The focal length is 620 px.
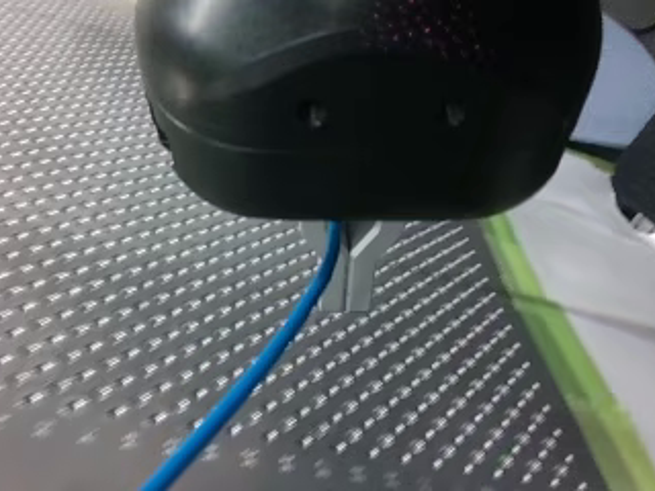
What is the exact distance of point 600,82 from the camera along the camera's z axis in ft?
3.71

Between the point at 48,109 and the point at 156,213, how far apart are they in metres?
0.15

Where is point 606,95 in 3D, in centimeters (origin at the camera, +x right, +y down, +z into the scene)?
(48.0, -25.8, 110.6)

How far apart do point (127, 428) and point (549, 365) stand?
321 mm

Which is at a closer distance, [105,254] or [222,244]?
[105,254]

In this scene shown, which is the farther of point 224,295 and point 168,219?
point 168,219

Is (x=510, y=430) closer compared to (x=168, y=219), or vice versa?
(x=510, y=430)

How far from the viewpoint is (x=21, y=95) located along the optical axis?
1.695ft

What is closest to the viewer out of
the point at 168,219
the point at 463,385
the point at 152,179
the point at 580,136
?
the point at 463,385

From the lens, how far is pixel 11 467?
26.2 cm

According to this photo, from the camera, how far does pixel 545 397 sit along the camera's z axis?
44.3 centimetres

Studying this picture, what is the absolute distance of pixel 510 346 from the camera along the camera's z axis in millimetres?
478

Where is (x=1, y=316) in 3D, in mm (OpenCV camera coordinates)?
(-175, 38, 326)

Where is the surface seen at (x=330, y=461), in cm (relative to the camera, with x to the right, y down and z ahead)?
(0.2, 11.5, 32.8)

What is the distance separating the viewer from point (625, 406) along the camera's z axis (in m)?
0.47

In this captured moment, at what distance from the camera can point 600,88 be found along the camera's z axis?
111.7 centimetres

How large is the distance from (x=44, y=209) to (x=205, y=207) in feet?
0.39

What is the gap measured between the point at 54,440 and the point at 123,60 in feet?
1.55

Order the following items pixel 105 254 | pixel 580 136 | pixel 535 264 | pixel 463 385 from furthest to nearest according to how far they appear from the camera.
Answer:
pixel 580 136
pixel 535 264
pixel 463 385
pixel 105 254

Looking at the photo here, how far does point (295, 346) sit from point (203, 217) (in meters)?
0.14

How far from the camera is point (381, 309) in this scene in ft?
1.51

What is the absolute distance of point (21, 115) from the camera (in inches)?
19.33

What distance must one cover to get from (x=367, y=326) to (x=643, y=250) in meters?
0.50
